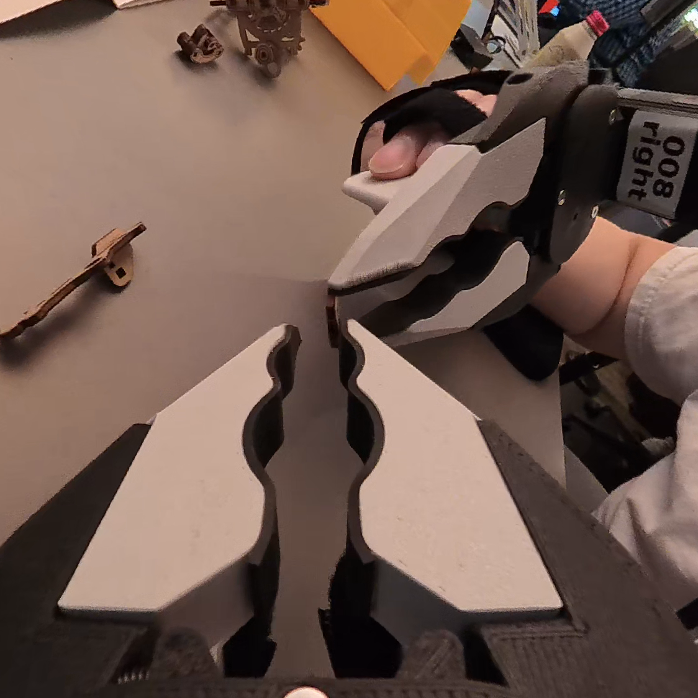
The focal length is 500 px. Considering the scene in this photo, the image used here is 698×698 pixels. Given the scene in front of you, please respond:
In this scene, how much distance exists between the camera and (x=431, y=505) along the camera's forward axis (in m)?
0.078

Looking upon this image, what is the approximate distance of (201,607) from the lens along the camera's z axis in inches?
2.50

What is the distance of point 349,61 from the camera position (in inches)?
18.95

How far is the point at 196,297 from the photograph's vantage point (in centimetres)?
22.2

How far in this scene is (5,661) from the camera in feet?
0.179

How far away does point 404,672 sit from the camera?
0.056 meters

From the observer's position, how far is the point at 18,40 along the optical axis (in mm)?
224

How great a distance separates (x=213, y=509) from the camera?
75 millimetres

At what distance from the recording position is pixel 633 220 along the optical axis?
97.9 centimetres
